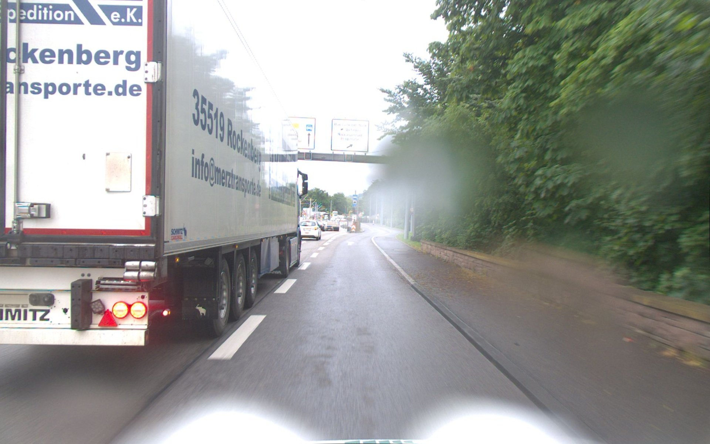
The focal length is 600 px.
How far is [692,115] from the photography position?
7.35m

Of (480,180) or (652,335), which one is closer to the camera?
(652,335)

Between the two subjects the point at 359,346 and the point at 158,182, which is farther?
the point at 359,346

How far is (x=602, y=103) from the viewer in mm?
9658

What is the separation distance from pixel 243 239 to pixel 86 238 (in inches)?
175

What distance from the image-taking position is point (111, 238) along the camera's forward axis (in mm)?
4119

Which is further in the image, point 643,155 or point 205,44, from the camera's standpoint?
point 643,155

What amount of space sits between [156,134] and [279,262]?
34.5 ft

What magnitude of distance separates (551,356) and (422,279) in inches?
342

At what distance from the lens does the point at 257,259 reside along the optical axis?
1067 centimetres

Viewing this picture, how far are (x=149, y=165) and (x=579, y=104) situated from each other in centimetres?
818

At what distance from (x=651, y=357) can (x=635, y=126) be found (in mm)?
3424

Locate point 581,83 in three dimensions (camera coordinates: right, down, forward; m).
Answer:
(3.56, -2.07, 9.63)

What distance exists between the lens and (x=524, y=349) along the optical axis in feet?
22.8

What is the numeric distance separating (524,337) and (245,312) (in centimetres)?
444

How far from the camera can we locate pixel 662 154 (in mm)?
8189

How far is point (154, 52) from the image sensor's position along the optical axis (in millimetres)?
4567

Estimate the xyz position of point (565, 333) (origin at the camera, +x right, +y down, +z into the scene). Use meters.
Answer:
(2.71, 1.46, 7.91)

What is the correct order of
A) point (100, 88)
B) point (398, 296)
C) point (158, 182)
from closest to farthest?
1. point (100, 88)
2. point (158, 182)
3. point (398, 296)

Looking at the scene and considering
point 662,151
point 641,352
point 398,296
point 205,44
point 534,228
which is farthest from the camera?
point 534,228

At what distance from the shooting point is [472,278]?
15183mm

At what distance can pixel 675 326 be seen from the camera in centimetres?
680

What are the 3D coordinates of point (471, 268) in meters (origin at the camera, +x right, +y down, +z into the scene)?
(3.23, 1.39, 17.47)
